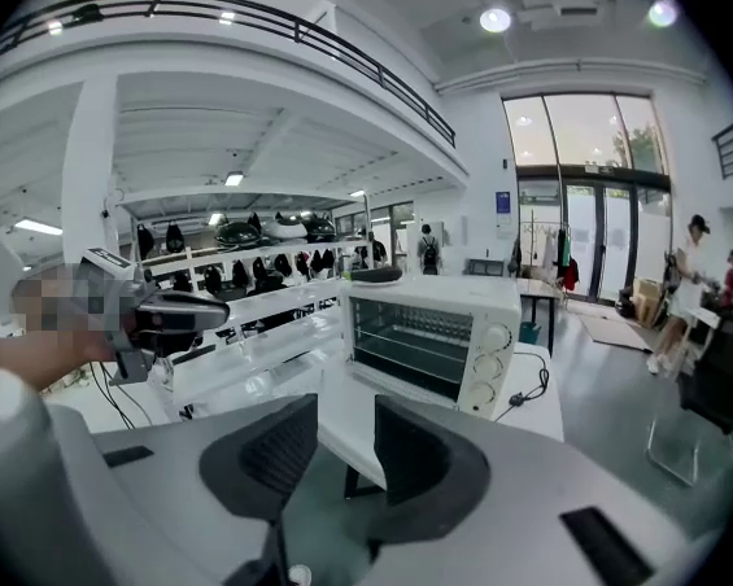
1. Pixel [314, 139] is how far from the camera in m? Reply in plain English.
Along the camera's viewing axis, pixel [314, 139] is 2.07m out.
2. Camera-to-pixel [347, 215] range in m? Reply in plain English.
Judging by eye, pixel [347, 215] is 5.11m from the camera.
3. Between pixel [437, 396] and pixel [436, 151], which is nearer the lens? Reply in plain English.
In the comparison between pixel [436, 151] and pixel [437, 396], the closer to the camera is pixel [437, 396].
4. does pixel [520, 249] sit closer to the lens than pixel [286, 192] does
Write 1 for yes and 0 for no.
0
